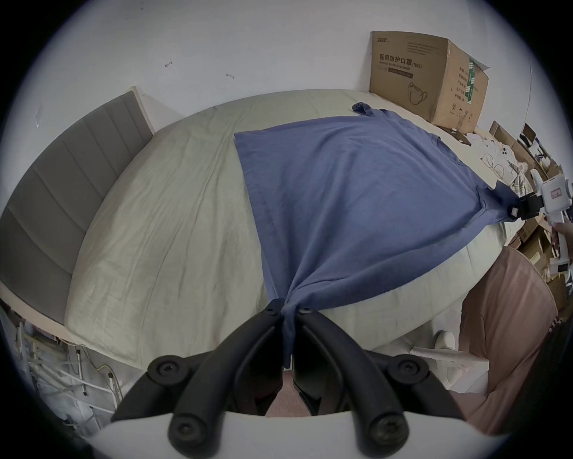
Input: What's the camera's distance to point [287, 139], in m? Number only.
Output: 0.349
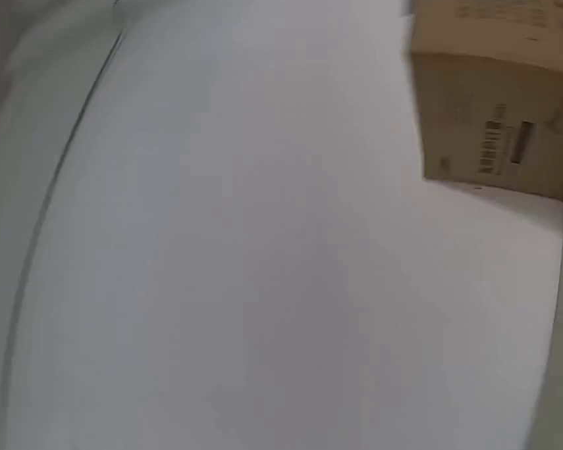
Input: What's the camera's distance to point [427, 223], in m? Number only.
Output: 1.176
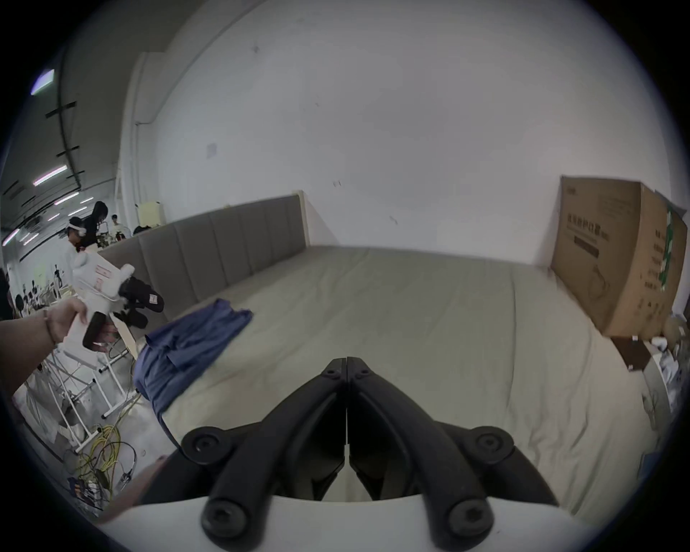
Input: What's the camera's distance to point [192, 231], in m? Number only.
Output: 0.648
